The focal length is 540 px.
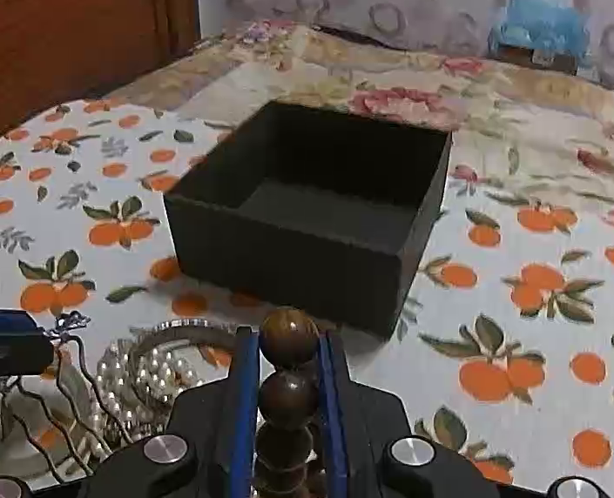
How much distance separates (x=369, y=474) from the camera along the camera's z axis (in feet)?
0.242

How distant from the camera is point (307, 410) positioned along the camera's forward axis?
10.7cm

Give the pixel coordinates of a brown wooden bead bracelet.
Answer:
[286, 411]

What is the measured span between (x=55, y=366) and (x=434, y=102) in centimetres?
112.1

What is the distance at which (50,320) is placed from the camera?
11.00 inches

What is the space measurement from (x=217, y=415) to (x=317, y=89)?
125.0cm

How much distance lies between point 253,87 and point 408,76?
398mm

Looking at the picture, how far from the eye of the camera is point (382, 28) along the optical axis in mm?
2091

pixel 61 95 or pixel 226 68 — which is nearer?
pixel 61 95

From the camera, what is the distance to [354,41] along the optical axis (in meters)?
1.471

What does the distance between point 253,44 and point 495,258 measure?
4.088ft

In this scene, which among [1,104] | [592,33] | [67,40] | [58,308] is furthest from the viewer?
[592,33]

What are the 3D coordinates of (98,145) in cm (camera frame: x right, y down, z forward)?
(-18.1, -8.8, 43.7)

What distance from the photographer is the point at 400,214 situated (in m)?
0.349

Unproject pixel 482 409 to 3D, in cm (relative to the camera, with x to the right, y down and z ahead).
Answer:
(8.2, 7.6, 23.6)

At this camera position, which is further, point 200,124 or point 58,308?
point 200,124

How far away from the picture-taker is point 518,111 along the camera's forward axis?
116.1cm

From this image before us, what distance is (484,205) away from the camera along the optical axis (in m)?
0.355
